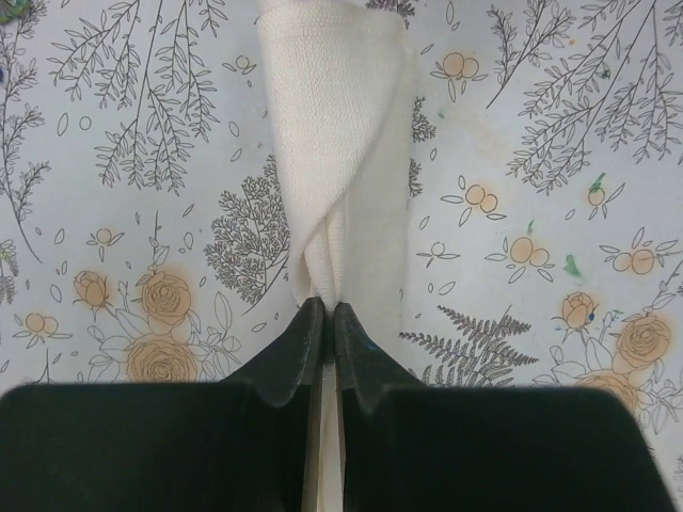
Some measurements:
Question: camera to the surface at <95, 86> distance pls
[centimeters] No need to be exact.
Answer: 20 centimeters.

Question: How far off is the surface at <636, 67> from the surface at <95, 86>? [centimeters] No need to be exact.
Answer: 25 centimeters.

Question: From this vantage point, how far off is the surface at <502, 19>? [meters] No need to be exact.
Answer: 0.19 meters.

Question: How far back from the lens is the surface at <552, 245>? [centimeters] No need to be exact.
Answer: 21 centimeters.

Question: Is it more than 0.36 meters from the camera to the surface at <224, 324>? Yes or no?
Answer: No.

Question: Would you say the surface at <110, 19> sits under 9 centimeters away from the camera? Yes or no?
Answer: No.

